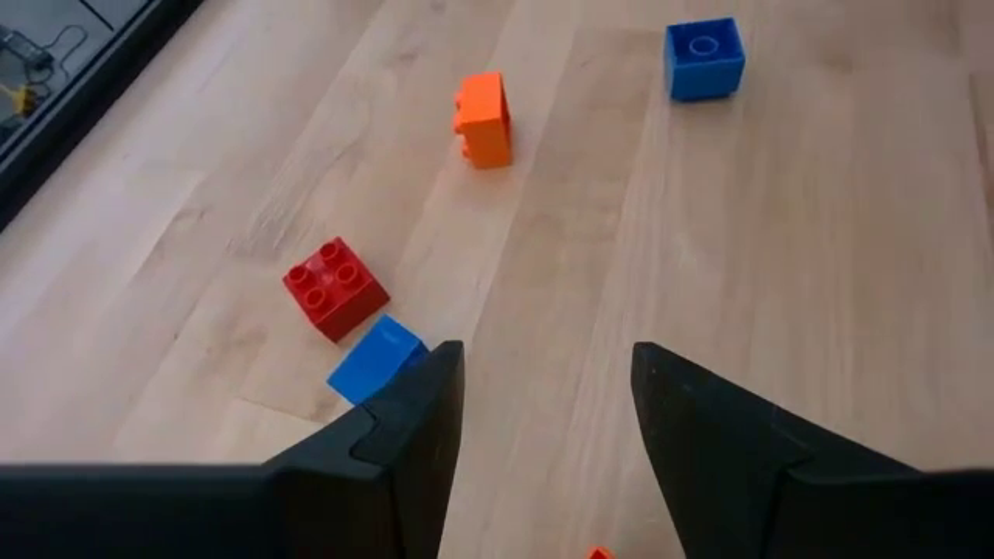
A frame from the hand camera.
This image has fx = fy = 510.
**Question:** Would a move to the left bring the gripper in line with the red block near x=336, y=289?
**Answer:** Yes

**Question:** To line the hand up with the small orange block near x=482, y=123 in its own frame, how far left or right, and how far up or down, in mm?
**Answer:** Move the gripper 19 mm to the left and 46 mm up.

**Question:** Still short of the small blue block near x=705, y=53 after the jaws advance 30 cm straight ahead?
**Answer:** No

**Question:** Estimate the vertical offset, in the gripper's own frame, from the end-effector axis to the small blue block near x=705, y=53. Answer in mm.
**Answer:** The up/down offset of the small blue block near x=705, y=53 from the tool axis, in the gripper's own frame, is 78 mm up.

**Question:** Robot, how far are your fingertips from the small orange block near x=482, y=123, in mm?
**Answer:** About 153 mm straight-line.

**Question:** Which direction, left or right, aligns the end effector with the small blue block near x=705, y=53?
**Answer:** Right, as far as I can tell.

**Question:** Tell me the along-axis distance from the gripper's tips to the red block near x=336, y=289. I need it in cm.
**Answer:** 10.0 cm from the fingertips.

